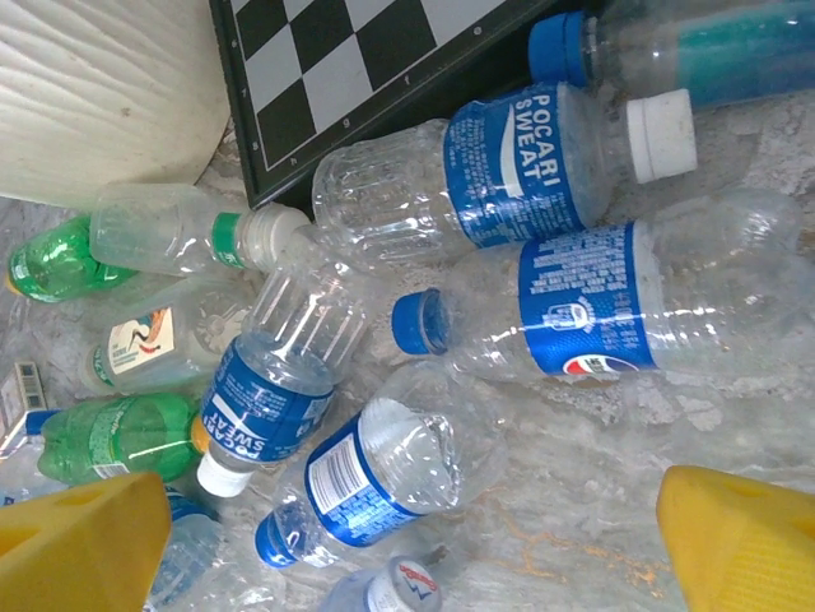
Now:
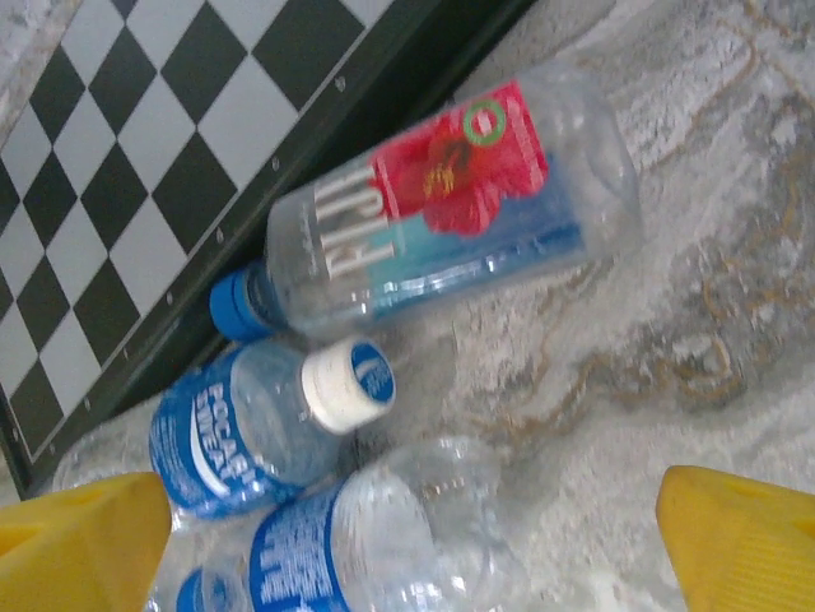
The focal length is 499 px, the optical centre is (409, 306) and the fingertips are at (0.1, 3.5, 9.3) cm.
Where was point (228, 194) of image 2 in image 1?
out of view
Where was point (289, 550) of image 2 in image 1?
[574, 254]
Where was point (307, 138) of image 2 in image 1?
out of view
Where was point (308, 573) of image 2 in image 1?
[599, 271]
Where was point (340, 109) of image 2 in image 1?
out of view
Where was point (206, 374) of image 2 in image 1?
[523, 91]
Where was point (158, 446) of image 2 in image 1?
[461, 142]
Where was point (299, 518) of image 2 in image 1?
[586, 236]
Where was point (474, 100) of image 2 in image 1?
out of view
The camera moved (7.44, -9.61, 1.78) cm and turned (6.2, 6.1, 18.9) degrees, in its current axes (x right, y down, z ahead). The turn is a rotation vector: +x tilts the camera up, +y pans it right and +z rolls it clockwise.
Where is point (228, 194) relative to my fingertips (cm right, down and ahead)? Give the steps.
In image 1: out of view, so can't triangulate
Depth ≈ 20.3 cm
Right of the camera = (x − centre x) × depth / focal length = (228 − 409) × 20.3 / 499 = -7.4 cm
Down from the camera = (y − centre y) × depth / focal length = (194 − 306) × 20.3 / 499 = -4.6 cm
Offset = (right, down, depth) − fingertips = (-7.4, -4.6, 20.3) − (0.1, 3.5, 9.3) = (-7.5, -8.1, 11.0) cm
Would the fingertips close on that exact spot? no
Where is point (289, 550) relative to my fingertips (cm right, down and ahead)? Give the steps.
In image 1: (574, 254)
Lens distortion: small
Corrected for the turn = (574, 254) rotated by (-6.2, -6.1, -18.9) degrees = (500, 268)
Disparity in y = 268 − 550 = -282 px
Pixels from centre = 268 − 306 = -38 px
Depth = (focal length × move down − pixels from centre × move ahead) / disparity = (499 × (-9.61) − (-38) × 1.78) / (-282) = (-4795.39 − (-67.64)) / (-282) = -4727.75 / (-282) = 16.8 cm
Right of the camera = (x − centre x) × depth / focal length = (289 − 409) × 16.8 / 499 = -4.0 cm
Down from the camera = (y − centre y) × depth / focal length = (550 − 306) × 16.8 / 499 = 8.2 cm
Offset = (right, down, depth) − fingertips = (-4.0, 8.2, 16.8) − (0.1, 3.5, 9.3) = (-4.1, 4.7, 7.5) cm
Would the fingertips close on that exact spot? no
